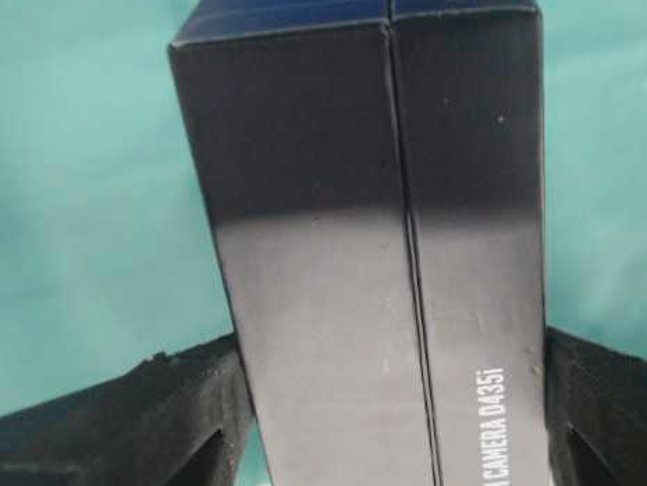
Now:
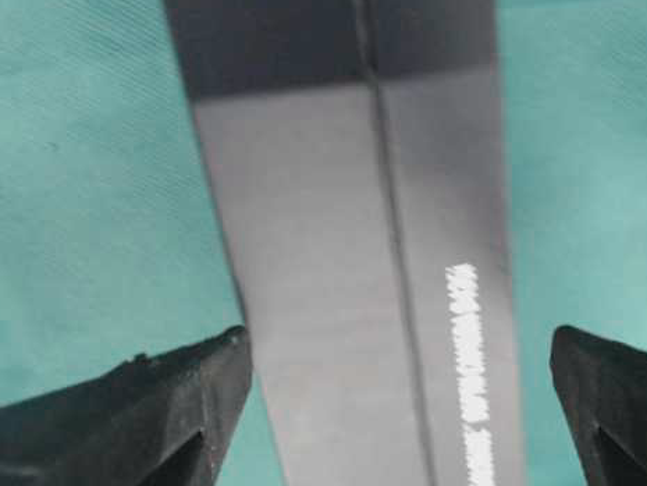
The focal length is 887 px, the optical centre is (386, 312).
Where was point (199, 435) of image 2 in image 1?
on the gripper
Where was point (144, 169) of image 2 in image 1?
hidden
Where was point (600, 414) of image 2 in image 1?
on the gripper
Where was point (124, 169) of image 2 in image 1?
hidden
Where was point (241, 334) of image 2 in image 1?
on the gripper
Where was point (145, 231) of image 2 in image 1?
hidden
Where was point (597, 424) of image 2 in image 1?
on the gripper
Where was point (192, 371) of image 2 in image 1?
on the gripper
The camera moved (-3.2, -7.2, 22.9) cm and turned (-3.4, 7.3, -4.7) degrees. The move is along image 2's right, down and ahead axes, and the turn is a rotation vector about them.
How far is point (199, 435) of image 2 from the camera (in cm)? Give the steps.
Same point in image 1: it moves with the camera, so can't triangulate
Depth by eye ≈ 14.0 cm
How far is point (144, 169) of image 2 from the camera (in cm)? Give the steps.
Same point in image 1: hidden, so can't triangulate
Depth by eye ≈ 23.4 cm
